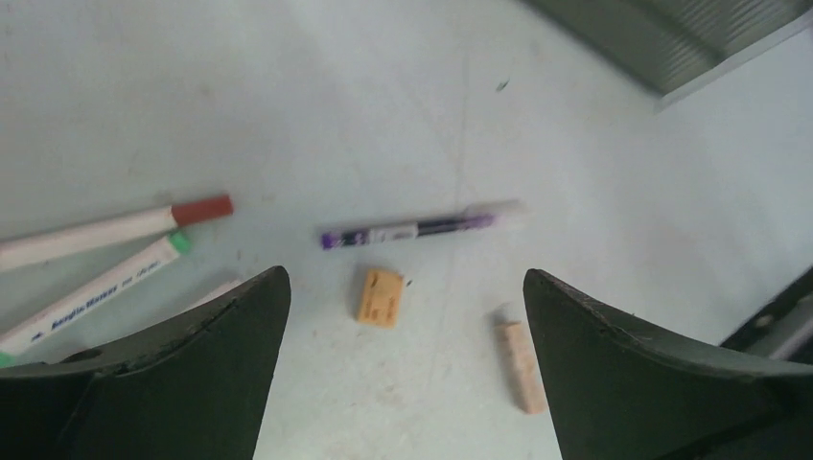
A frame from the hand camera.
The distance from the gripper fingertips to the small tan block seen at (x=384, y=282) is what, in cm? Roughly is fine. 10
